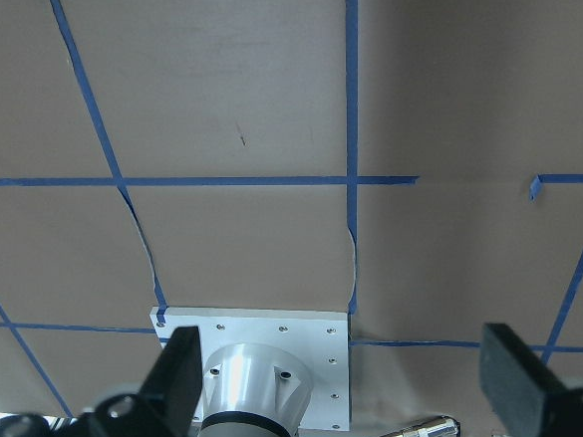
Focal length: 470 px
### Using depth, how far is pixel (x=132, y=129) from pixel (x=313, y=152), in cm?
I get 17.2 centimeters.

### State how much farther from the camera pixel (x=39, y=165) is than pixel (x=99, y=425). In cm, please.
Around 39.0 centimeters deeper.

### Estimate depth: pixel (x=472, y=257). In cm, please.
48.6 centimeters or so.

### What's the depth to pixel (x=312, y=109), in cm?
Roughly 41.0 centimeters.

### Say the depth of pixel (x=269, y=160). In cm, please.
It's 44.7 centimeters away.

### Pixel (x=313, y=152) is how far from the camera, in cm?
Depth: 43.5 centimeters.

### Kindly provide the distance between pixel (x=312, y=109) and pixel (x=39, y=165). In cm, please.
Just about 28.9 centimeters.

